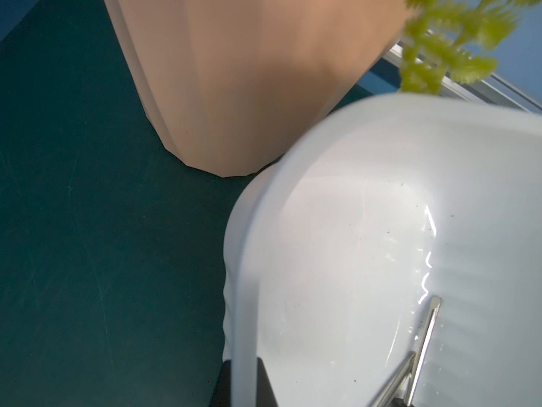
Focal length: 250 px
d_depth(the surface at column 348, row 271, the surface at column 293, row 34):
5.0 centimeters
closer to viewer the surface at column 55, row 117 vs the surface at column 365, row 269:
the surface at column 365, row 269
measured depth of the surface at column 295, row 399:
15.0 centimeters
the surface at column 105, row 256 to the surface at column 293, row 34 straight line:
19.0 centimeters
camera range to the surface at column 105, row 256:
18.1 centimeters
range the surface at column 348, row 271 to the surface at column 365, row 269:
1.1 centimeters
the surface at column 373, row 400 distance from viewpoint:
16.9 centimeters
